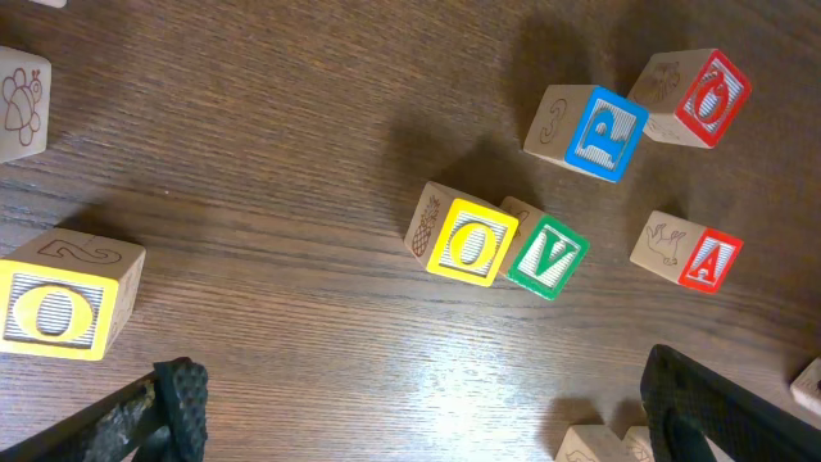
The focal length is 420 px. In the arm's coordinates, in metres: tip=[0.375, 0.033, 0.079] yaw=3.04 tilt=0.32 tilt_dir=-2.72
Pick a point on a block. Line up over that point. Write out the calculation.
Block: pixel (69, 275)
Spot straight below the gripper: (351, 249)
Offset right in the picture ≈ -0.087 m
Offset up in the picture ≈ 0.010 m, ignoring height (the point only appears below the landing spot because of the viewpoint)
Picture right, in the arm's axes = (cos(yaw), sin(yaw)) = (cos(3.04), sin(3.04)) = (-0.995, 0.101)
Picture up, in the arm's axes = (-sin(yaw), cos(yaw)) = (-0.101, -0.995)
Move = offset right * picture right + offset up * picture up = -0.087 * (-0.995, 0.101) + 0.010 * (-0.101, -0.995) = (0.086, -0.019) m
Goal = tip + move = (0.375, 0.033) + (0.086, -0.019) = (0.461, 0.014) m
Length of the move = sqrt(0.086^2 + (-0.019)^2) = 0.088 m
Already lined up (within 0.02 m)? 0.088 >= 0.02, so no
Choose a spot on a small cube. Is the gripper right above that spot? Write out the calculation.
Small cube: pixel (688, 252)
Spot straight below the gripper: (351, 249)
Offset right in the picture ≈ 0.156 m
Offset up in the picture ≈ -0.005 m
Picture right, in the arm's axes = (cos(yaw), sin(yaw)) = (cos(3.04), sin(3.04)) = (-0.995, 0.101)
Picture up, in the arm's axes = (-sin(yaw), cos(yaw)) = (-0.101, -0.995)
Move = offset right * picture right + offset up * picture up = 0.156 * (-0.995, 0.101) + (-0.005) * (-0.101, -0.995) = (-0.155, 0.021) m
Goal = tip + move = (0.375, 0.033) + (-0.155, 0.021) = (0.220, 0.054) m
Length of the move = sqrt((-0.155)^2 + 0.021^2) = 0.156 m
Lined up (within 0.02 m)? 0.156 >= 0.02, so no
